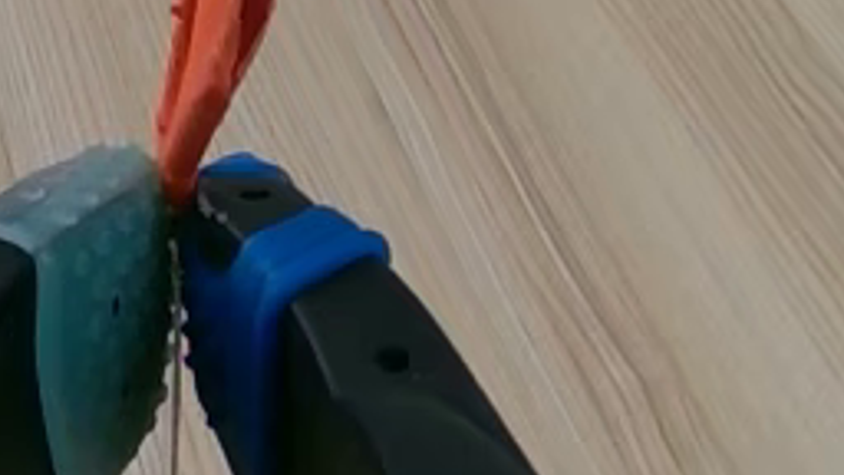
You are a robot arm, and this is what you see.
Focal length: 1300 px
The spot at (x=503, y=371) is 0 mm above the work surface.
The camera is 389 mm above the work surface.
